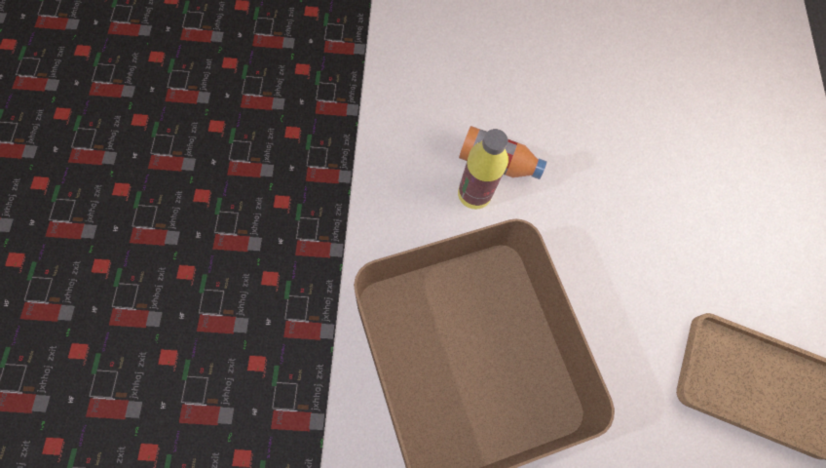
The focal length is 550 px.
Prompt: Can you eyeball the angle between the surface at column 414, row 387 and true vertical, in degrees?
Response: 90

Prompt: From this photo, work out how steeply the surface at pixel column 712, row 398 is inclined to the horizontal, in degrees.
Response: 0

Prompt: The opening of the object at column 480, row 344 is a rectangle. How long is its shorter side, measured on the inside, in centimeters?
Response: 24.5

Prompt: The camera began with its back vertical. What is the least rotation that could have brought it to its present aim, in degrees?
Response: 70

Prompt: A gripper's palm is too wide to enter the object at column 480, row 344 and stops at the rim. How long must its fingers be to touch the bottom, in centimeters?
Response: 9.8

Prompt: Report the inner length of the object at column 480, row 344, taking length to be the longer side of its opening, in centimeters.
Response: 27.4

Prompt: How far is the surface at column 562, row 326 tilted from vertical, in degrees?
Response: 0

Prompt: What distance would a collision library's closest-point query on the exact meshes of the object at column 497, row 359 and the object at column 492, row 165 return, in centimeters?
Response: 5.9

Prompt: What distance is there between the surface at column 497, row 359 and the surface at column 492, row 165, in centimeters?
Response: 26.4

